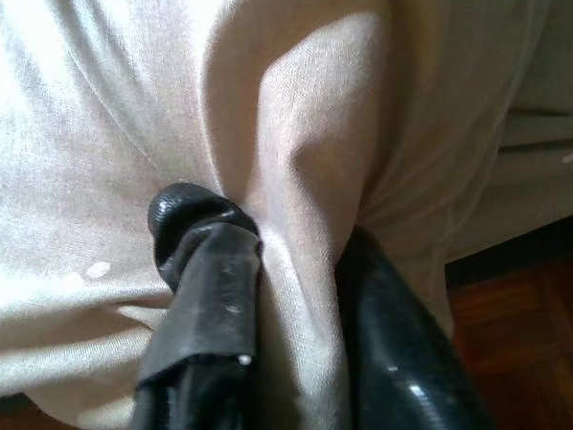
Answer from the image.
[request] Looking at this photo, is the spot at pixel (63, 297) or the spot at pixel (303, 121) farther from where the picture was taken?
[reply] I'd go with the spot at pixel (63, 297).
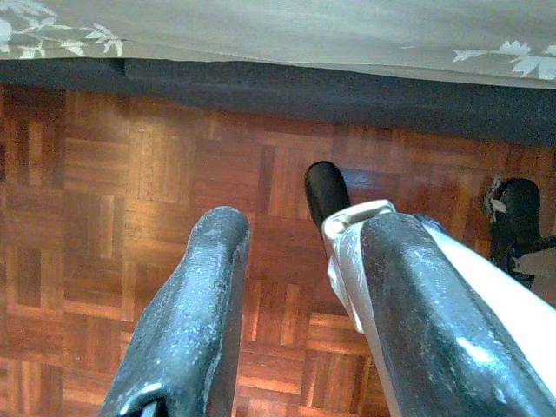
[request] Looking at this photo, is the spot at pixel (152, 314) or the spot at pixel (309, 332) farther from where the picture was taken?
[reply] I'd go with the spot at pixel (309, 332).
